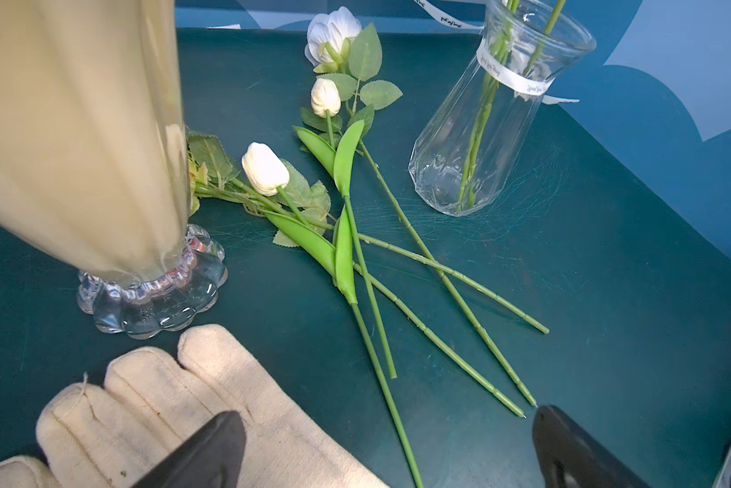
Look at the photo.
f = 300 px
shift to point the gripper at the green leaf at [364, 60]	3.3 centimeters left / 10.6 centimeters up
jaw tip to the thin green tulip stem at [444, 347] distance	16.7 centimeters
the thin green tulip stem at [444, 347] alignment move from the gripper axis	4.6 centimeters right / 10.3 centimeters down
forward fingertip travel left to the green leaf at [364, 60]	36.8 centimeters
